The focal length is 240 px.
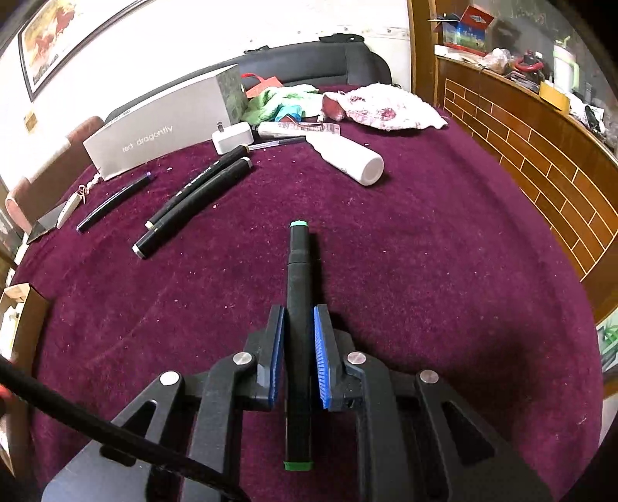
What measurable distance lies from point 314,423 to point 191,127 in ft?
1.19

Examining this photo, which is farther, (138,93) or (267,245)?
(138,93)

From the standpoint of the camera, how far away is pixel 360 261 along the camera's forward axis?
146 mm

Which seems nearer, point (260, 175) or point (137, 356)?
point (137, 356)

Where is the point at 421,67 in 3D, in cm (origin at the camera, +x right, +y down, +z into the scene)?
(70.2, -105.8, 89.7)

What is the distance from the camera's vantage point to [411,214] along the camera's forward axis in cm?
16.3

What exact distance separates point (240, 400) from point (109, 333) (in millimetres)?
150

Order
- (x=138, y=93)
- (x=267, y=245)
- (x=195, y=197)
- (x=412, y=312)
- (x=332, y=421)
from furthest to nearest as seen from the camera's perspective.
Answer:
(x=138, y=93)
(x=195, y=197)
(x=267, y=245)
(x=412, y=312)
(x=332, y=421)

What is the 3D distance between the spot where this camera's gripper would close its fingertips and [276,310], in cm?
2.6

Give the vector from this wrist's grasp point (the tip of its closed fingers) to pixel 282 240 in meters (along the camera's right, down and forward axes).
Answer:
(-0.011, -0.046, 0.037)

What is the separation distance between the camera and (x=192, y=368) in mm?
116

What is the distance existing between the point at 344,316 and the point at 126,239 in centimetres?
22.3

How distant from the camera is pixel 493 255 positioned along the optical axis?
5.03 inches

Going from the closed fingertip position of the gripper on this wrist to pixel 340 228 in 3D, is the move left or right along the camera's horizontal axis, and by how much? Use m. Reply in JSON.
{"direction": "right", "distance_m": 0.029}

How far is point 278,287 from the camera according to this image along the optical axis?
0.468ft

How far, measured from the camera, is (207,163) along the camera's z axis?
0.875 feet

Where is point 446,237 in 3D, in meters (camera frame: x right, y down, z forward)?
(0.106, -0.012, 0.145)

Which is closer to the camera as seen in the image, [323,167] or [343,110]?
[323,167]

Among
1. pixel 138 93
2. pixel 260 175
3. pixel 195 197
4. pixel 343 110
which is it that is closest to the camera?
pixel 195 197

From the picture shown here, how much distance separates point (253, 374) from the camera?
70mm

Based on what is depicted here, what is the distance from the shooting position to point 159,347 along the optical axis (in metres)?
0.13

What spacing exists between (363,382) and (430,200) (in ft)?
0.53

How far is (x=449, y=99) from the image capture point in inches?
29.12

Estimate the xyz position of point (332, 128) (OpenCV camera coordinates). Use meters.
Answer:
(0.044, -0.155, 0.264)

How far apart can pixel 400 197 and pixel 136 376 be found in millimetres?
235

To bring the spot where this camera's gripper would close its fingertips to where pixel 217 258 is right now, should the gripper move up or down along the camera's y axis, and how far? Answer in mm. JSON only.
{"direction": "up", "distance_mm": 33}
